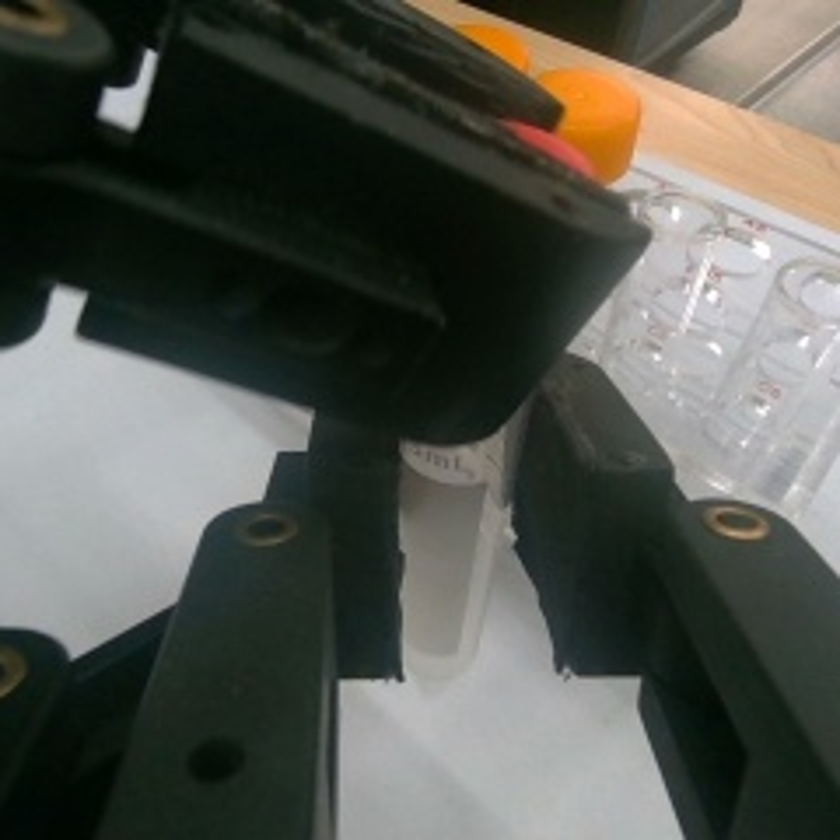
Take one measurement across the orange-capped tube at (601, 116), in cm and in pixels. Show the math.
True size ≈ 1.9 cm
Endpoints: (562, 70), (632, 153)
Size in pixels = √((632 - 562)² + (153 - 70)²) = 109 px
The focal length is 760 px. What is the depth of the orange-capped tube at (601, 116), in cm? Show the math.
Distance = focal length · true size / size in pixels = 760 · 1.9 / 109 = 13.2 cm
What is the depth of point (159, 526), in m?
0.215
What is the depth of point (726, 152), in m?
0.369
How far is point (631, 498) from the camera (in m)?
0.074
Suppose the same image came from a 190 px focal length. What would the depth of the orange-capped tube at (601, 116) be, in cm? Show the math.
Distance = focal length · true size / size in pixels = 190 · 1.9 / 109 = 3.3 cm
